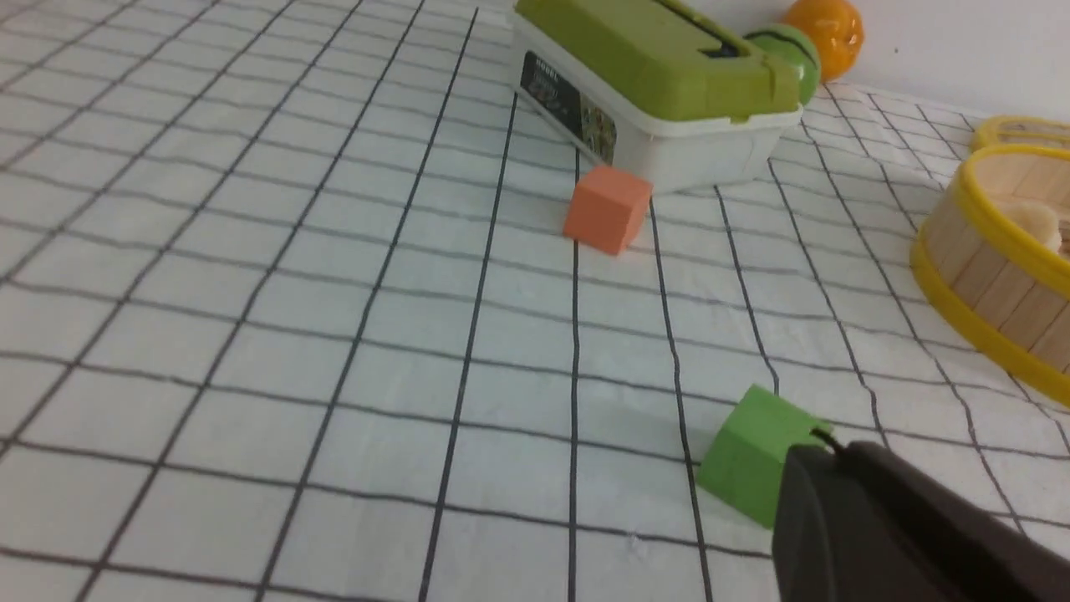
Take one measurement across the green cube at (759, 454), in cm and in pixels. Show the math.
Actual size: about 4.6 cm
Endpoints: (729, 504), (791, 404)
Size in pixels = sqrt((791 - 729)^2 + (504 - 404)^2) = 118 px
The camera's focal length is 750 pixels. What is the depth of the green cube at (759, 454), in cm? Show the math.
Distance from the camera = focal length * actual size / size in pixels = 750 * 4.6 / 118 = 29.2 cm
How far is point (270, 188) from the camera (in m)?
0.41
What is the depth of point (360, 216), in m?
0.41
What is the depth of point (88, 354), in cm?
29.3
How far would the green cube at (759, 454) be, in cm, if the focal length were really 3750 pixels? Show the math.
Distance from the camera = focal length * actual size / size in pixels = 3750 * 4.6 / 118 = 146.2 cm
